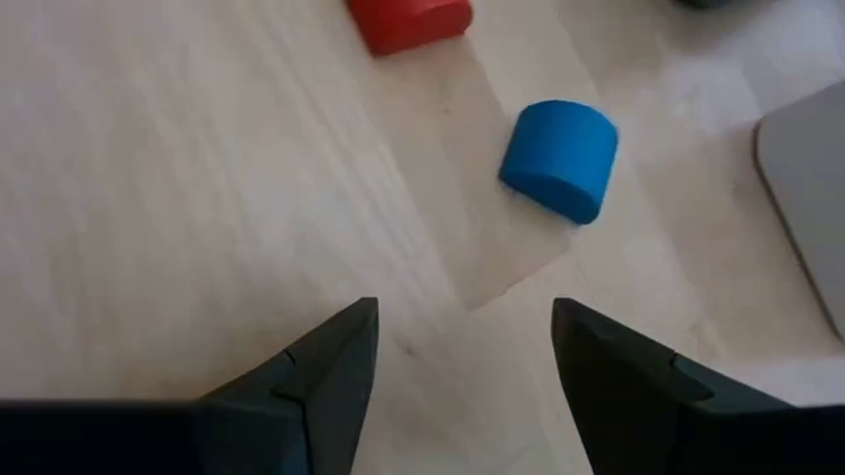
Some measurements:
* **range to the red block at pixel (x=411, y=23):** 13.0 centimeters
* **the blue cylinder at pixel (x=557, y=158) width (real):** 3.6 centimeters
